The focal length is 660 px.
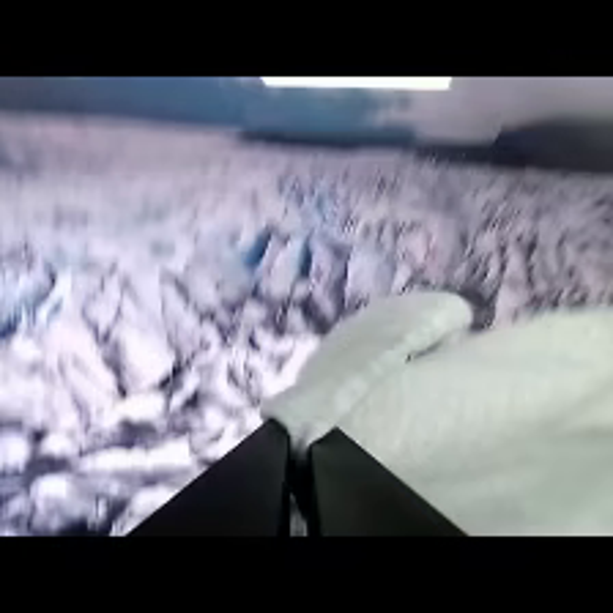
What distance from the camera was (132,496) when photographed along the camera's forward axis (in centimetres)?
43.6

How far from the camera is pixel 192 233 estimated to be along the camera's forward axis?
587 mm

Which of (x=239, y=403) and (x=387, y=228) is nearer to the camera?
(x=239, y=403)

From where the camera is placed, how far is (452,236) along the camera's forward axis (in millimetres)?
682

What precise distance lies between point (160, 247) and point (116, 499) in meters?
0.227

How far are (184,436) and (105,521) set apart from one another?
0.081 m

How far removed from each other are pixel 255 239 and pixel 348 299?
102 millimetres

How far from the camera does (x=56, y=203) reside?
1.811 ft

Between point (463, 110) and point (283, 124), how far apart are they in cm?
21.5

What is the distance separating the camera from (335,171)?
2.205 feet

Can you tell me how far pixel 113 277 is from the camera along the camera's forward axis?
21.17 inches

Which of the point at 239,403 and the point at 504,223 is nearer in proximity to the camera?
the point at 239,403

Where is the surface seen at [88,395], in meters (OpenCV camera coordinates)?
(-0.142, 0.055, 0.471)

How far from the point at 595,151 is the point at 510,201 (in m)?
0.153

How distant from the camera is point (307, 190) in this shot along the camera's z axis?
2.139ft

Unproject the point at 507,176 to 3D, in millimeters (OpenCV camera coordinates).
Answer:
(253, -162, 752)

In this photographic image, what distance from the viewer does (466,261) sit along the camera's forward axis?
67.0 cm

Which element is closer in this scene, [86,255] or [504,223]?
[86,255]

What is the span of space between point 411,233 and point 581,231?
0.742 ft

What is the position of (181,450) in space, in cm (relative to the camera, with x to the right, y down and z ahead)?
(-7.4, 9.4, 46.6)

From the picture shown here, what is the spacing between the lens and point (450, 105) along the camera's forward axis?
0.723 metres
